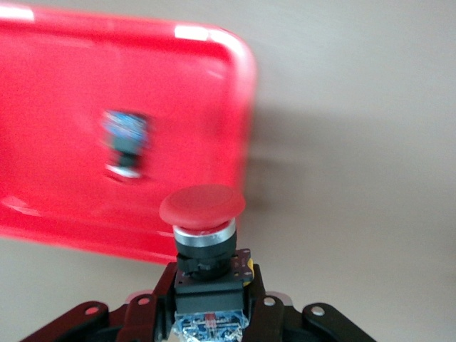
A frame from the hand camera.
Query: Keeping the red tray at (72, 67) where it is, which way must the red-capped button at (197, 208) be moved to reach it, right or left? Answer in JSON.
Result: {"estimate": "left"}
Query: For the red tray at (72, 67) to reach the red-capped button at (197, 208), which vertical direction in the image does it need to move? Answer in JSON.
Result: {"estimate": "down"}
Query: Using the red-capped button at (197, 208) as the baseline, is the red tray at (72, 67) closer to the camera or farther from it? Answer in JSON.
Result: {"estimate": "farther"}
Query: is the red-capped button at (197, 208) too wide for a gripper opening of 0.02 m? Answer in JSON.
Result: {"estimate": true}
